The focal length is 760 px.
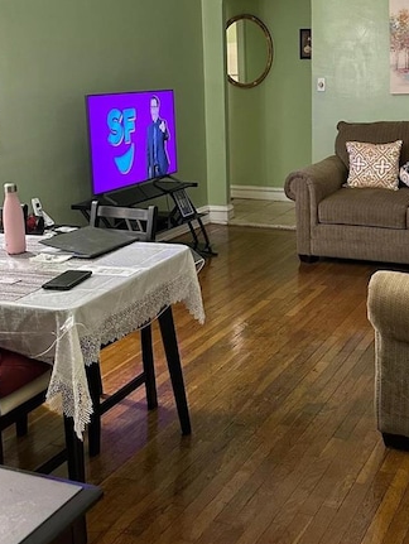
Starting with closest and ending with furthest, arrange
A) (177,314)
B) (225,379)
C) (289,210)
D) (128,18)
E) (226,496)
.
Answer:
(226,496) < (225,379) < (177,314) < (128,18) < (289,210)

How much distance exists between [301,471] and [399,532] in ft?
1.58

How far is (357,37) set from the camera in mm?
5890

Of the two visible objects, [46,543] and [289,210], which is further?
[289,210]

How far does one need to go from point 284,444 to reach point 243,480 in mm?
291

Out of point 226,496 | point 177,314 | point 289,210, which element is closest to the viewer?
point 226,496

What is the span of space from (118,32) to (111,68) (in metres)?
0.28

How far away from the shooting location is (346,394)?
3.46m

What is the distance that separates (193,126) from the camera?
6.49m

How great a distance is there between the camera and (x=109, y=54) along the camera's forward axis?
5.28 meters

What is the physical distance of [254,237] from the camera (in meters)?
6.42

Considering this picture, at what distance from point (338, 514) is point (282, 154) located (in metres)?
5.43

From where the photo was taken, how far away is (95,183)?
16.3 ft

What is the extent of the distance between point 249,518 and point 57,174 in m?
2.95

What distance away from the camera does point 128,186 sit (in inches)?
211

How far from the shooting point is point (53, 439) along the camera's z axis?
10.6 feet

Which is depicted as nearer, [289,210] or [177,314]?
[177,314]

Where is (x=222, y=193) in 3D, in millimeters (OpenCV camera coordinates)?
(163, -700, 6785)

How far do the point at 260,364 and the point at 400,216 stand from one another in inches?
71.8

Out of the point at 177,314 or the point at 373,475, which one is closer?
the point at 373,475

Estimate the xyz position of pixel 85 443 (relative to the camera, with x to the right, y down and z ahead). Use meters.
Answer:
(-0.46, 0.66, 3.15)

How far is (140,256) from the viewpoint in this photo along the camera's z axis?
2898 millimetres

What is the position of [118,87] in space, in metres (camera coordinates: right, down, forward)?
(-0.62, -1.32, 5.43)
